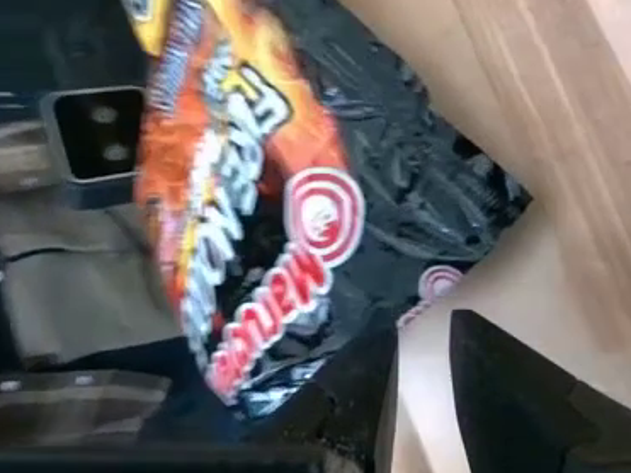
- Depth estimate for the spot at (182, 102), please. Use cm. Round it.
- 16 cm
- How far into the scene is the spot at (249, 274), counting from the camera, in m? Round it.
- 0.15 m
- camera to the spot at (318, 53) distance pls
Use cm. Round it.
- 12 cm
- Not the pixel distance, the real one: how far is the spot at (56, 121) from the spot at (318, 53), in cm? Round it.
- 16 cm
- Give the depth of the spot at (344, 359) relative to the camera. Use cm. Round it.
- 8 cm
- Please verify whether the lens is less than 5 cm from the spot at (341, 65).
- no
